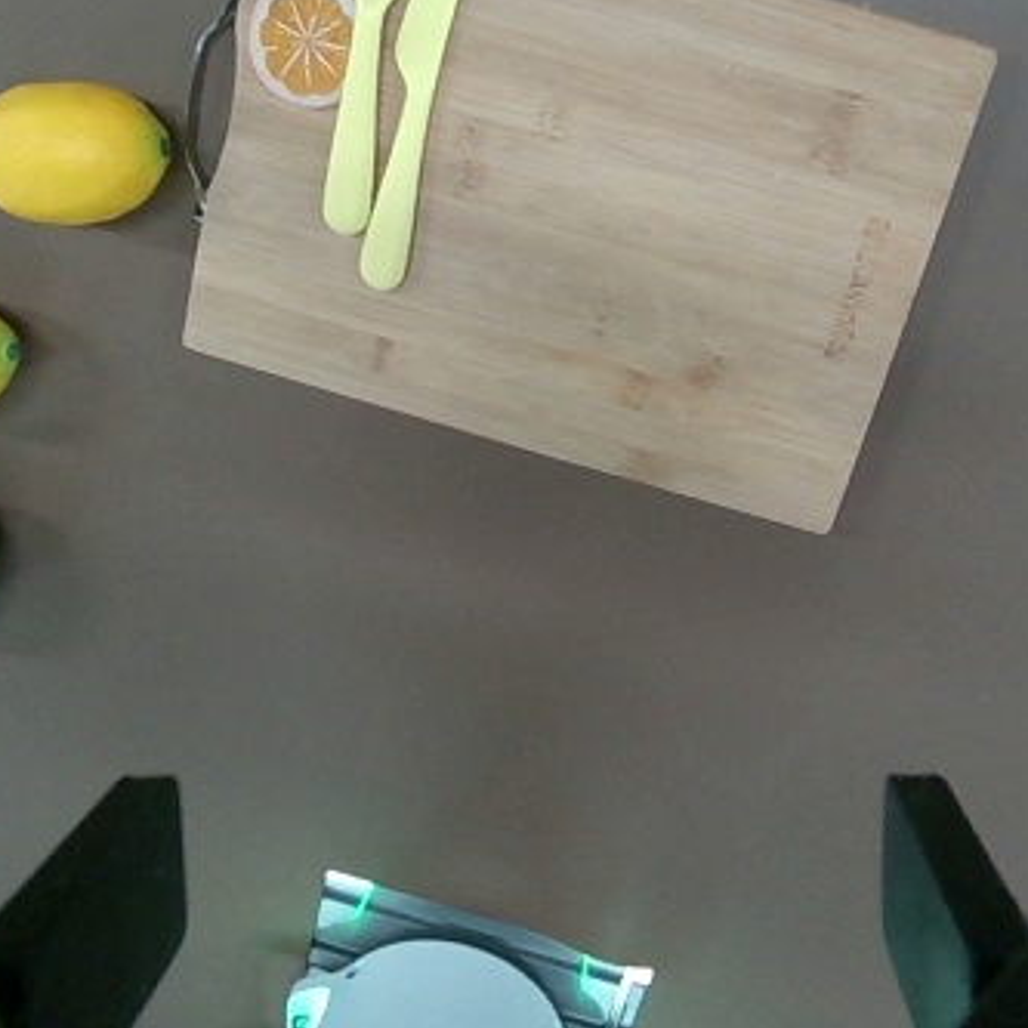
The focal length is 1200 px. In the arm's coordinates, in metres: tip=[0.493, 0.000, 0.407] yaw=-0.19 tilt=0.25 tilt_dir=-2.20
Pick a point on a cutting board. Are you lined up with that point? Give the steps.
Cutting board: pixel (696, 165)
Spot straight below the gripper: (682, 214)
Error right in the image: about 0.006 m
Error up in the image: about 0.023 m
Image right, in the arm's axes = (cos(yaw), sin(yaw)) = (cos(-0.19), sin(-0.19)) = (0.982, -0.189)
Image up, in the arm's axes = (-sin(yaw), cos(yaw)) = (0.189, 0.982)
Move = error right * image right + error up * image up = 0.006 * (0.982, -0.189) + 0.023 * (0.189, 0.982) = (0.010, 0.021) m
Goal = tip + move = (0.493, 0.000) + (0.010, 0.021) = (0.503, 0.021) m
Length of the move = sqrt(0.010^2 + 0.021^2) = 0.023 m
Lined up (within 0.02 m)? 0.023 >= 0.02, so no
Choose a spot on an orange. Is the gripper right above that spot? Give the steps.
Orange: pixel (304, 13)
Spot straight below the gripper: (682, 214)
Error right in the image: about -0.168 m
Error up in the image: about 0.091 m
Image right, in the arm's axes = (cos(yaw), sin(yaw)) = (cos(-0.19), sin(-0.19)) = (0.982, -0.189)
Image up, in the arm's axes = (-sin(yaw), cos(yaw)) = (0.189, 0.982)
Move = error right * image right + error up * image up = -0.168 * (0.982, -0.189) + 0.091 * (0.189, 0.982) = (-0.148, 0.121) m
Goal = tip + move = (0.493, 0.000) + (-0.148, 0.121) = (0.345, 0.121) m
Length of the move = sqrt((-0.148)^2 + 0.121^2) = 0.191 m
Lined up (within 0.02 m)? 0.191 >= 0.02, so no
